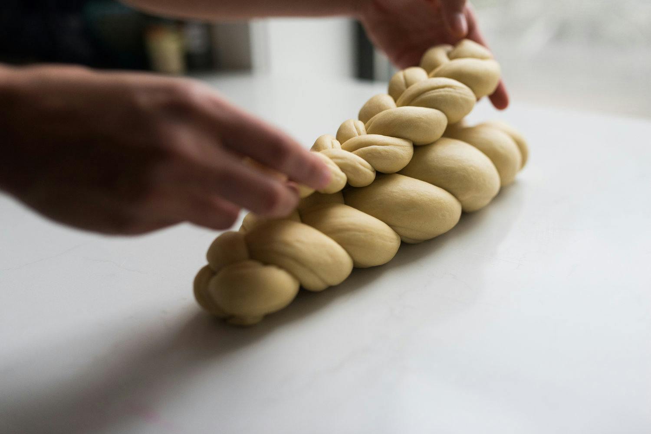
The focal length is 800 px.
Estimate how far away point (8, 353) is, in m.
0.48
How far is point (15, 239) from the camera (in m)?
0.61
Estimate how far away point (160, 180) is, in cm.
41.2
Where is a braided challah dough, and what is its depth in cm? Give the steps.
Location: (373, 188)
Endpoints: (212, 313), (498, 79)
Size in pixels = sqrt((498 - 212)**2 + (313 - 79)**2) = 370 px
True size ~ 25.0 cm
Distance from the camera = focal length * true size / size in pixels = 800 * 25.0 / 370 = 54.1 cm
